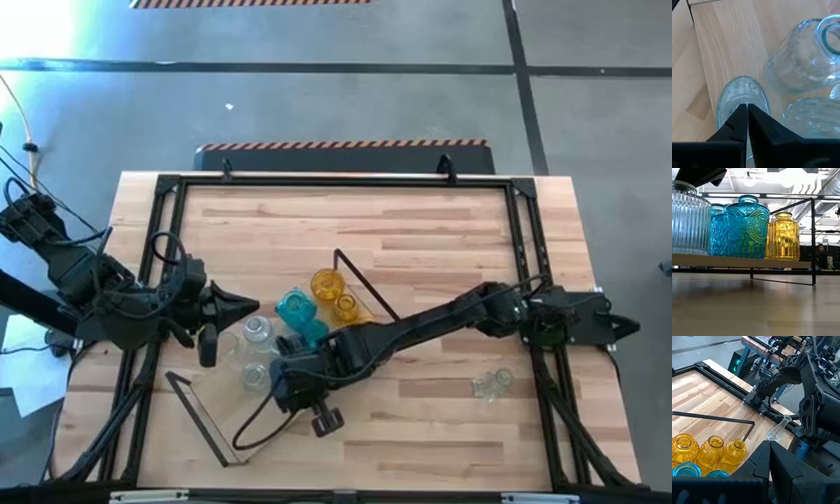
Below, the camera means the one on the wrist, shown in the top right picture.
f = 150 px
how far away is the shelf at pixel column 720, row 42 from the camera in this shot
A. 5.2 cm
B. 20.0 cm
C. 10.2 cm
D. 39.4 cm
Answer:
B
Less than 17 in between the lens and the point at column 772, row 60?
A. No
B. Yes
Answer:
B
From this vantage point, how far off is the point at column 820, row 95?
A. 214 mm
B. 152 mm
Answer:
A
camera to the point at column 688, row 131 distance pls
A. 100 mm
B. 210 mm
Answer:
B
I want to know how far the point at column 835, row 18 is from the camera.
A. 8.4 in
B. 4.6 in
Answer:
B
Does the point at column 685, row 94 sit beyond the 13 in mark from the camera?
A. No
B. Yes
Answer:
A
